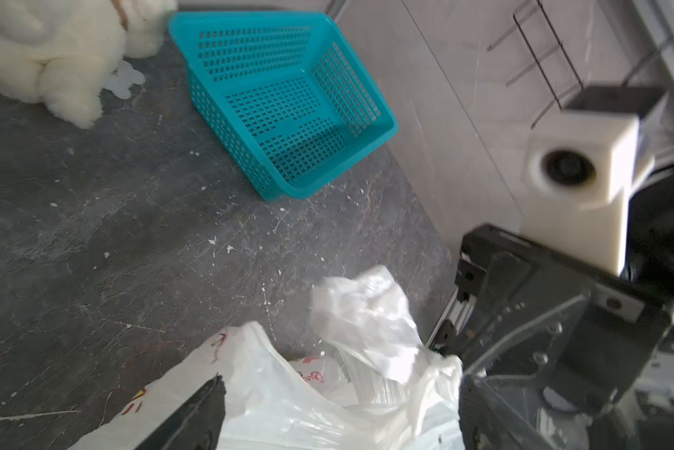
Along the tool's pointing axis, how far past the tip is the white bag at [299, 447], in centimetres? Approx. 1.8 cm
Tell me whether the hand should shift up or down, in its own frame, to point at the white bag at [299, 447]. Down
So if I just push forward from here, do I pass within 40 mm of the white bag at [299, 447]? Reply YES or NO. NO
